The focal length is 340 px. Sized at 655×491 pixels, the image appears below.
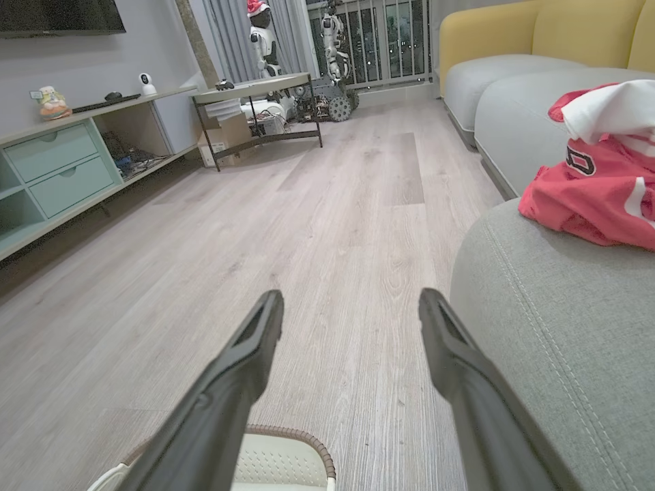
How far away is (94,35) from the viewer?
2.095 meters

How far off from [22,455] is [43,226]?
3.295 ft

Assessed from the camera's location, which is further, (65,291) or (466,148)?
(466,148)

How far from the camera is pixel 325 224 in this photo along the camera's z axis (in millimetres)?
1357

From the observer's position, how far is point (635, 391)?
0.217 meters

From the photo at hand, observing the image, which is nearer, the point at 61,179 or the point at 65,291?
the point at 65,291

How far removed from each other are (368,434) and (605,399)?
452 mm

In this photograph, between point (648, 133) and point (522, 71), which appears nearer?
point (648, 133)

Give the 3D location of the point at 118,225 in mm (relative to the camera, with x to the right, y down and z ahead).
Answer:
(-1069, -103, 1804)

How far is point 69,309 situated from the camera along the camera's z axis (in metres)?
1.167

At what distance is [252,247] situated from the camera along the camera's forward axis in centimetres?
130.0

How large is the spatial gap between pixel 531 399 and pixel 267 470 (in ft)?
1.302

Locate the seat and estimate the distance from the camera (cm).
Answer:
[595, 354], 25.1 cm

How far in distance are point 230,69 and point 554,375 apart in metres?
3.911

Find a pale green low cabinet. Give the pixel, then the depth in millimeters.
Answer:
(46, 166), 1420 millimeters

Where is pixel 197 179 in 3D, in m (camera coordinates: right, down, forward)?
(-0.847, -0.435, 2.289)

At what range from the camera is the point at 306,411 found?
0.658 meters

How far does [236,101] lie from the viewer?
244.7 cm

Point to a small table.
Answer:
(254, 92)

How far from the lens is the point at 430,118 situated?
2.597m
